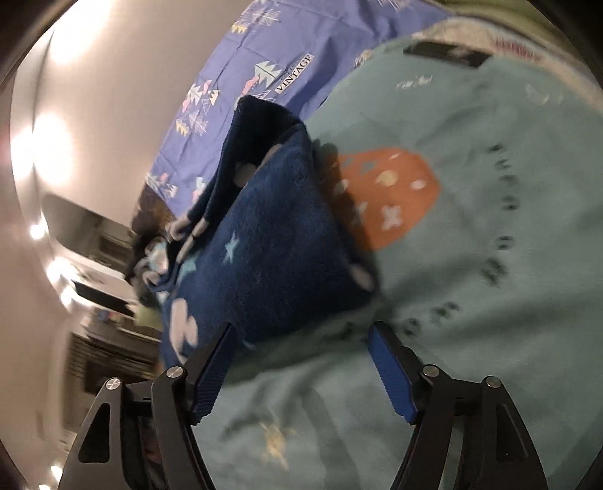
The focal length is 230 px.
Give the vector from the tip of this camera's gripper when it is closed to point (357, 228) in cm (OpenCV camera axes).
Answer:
(3.3, -6.0, 1.5)

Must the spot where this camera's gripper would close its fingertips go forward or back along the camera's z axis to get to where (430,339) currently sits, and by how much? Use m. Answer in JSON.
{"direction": "back", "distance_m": 0.041}

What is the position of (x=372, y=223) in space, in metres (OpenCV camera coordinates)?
(0.042, -0.025, 0.137)

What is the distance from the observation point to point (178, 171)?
3.365 ft

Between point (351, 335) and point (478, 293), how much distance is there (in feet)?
0.226

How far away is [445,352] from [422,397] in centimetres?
3.3

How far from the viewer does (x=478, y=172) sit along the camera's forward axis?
102 millimetres

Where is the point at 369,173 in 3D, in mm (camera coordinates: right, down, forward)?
(48, -67, 157)

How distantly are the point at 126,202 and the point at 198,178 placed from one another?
927mm

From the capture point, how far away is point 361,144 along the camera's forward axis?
0.194 m

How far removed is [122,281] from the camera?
240.0 centimetres

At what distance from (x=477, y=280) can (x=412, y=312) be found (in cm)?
3.5

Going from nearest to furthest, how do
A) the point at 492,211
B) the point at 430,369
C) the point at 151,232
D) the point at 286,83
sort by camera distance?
the point at 430,369 < the point at 492,211 < the point at 286,83 < the point at 151,232

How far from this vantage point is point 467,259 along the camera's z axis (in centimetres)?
9.1

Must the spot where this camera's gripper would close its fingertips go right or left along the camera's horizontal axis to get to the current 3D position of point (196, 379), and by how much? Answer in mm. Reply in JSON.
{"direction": "left", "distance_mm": 37}

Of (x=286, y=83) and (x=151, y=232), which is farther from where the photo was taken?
(x=151, y=232)

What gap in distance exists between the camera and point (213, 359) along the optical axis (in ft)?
0.255

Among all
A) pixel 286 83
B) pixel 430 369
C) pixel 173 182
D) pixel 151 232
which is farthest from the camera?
pixel 151 232

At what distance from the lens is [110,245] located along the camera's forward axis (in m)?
2.829

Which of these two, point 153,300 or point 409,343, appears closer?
point 409,343

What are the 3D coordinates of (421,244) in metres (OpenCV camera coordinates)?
(0.061, -0.011, 0.110)

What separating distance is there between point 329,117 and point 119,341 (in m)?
4.705

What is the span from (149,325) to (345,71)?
61.29 inches

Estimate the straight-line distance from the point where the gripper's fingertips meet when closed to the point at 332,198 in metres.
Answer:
0.102

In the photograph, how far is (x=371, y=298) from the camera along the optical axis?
0.119m

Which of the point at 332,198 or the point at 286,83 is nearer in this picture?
the point at 332,198

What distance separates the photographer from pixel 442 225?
0.106 metres
